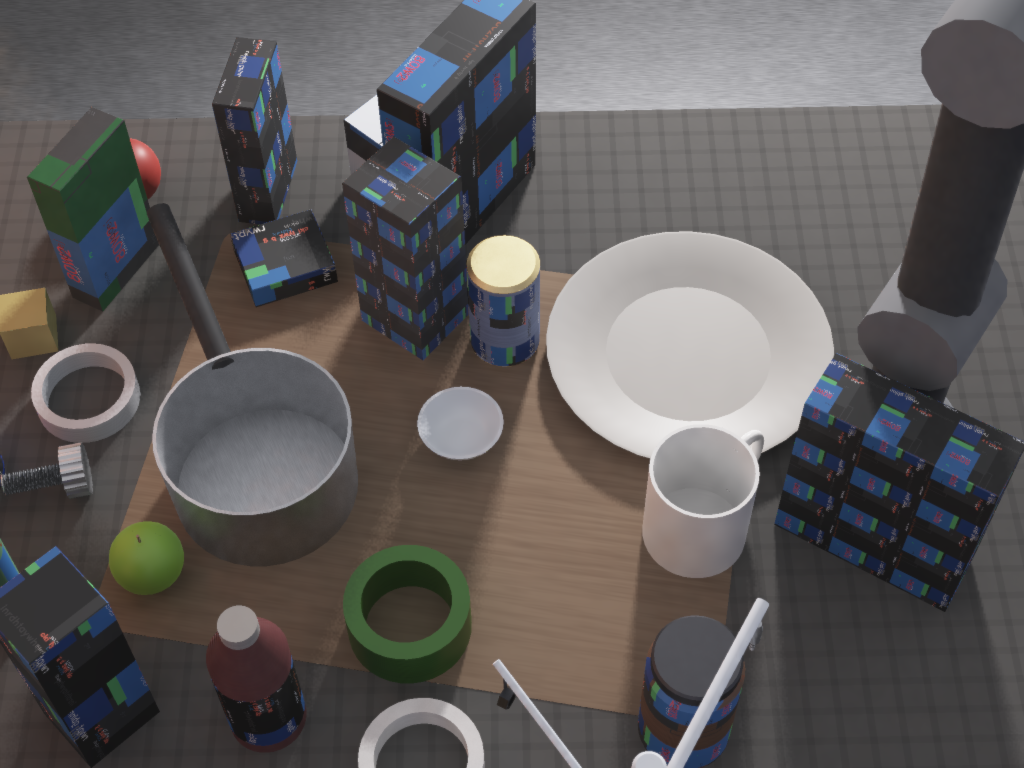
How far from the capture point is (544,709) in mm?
1361

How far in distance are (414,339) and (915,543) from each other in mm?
494

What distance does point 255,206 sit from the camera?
1632mm

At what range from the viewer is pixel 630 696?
1366 mm

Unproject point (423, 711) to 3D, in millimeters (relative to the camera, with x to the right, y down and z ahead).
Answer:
(-72, 266, 1335)

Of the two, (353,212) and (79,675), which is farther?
(353,212)

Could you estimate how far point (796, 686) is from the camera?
137.0 centimetres

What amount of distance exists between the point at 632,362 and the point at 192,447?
0.416m

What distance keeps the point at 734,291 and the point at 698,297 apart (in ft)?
0.117

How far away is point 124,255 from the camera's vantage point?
159.0 centimetres

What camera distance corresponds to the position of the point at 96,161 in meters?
1.482

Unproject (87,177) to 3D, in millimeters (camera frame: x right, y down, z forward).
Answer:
(-382, -186, 1479)

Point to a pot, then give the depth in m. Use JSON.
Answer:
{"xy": [251, 438], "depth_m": 1.507}

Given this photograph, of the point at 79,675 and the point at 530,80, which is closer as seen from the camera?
the point at 79,675

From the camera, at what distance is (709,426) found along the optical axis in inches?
54.69

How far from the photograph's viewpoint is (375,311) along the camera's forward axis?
155.2 cm

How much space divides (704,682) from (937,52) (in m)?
0.482
